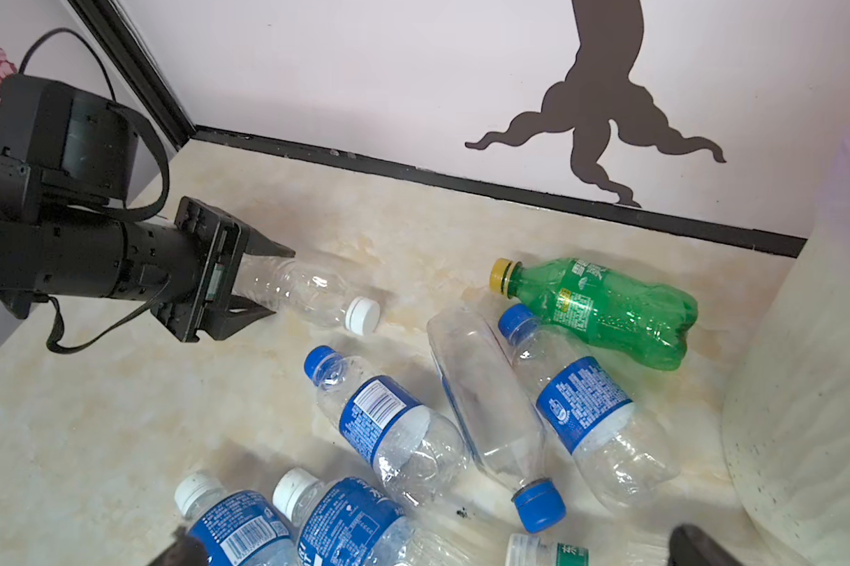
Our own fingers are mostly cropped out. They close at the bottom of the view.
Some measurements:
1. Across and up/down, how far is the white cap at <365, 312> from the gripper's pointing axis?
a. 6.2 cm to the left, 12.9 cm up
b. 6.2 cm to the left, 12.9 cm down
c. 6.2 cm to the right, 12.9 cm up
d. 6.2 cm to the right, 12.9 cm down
b
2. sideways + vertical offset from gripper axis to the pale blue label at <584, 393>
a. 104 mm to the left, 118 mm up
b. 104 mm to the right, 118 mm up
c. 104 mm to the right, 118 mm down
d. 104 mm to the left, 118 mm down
c
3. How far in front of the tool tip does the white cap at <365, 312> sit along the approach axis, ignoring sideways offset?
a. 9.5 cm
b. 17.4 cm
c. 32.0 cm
c
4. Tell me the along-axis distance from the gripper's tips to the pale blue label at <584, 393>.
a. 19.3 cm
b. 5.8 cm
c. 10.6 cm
a
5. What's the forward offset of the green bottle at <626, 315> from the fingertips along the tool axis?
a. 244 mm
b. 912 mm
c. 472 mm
a
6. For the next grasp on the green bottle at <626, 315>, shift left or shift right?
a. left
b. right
b
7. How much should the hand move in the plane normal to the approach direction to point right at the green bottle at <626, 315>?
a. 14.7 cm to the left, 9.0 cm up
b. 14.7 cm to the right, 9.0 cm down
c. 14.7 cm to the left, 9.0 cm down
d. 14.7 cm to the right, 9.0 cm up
b
